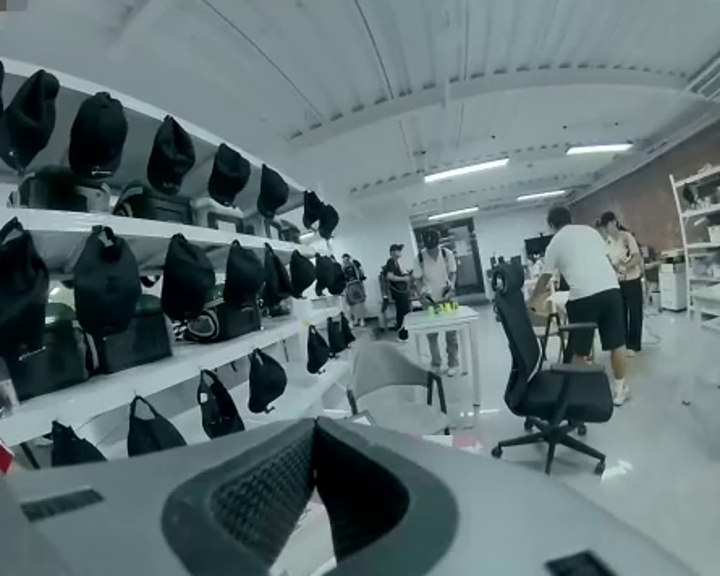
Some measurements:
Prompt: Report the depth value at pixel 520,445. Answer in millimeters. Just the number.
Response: 1307

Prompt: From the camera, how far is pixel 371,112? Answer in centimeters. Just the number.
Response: 214.4

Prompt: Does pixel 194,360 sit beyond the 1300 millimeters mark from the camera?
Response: No

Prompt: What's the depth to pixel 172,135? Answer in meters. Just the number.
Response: 0.539

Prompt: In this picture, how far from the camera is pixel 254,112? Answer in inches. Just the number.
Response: 72.5

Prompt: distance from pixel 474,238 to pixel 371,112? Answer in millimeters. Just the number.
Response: 3526

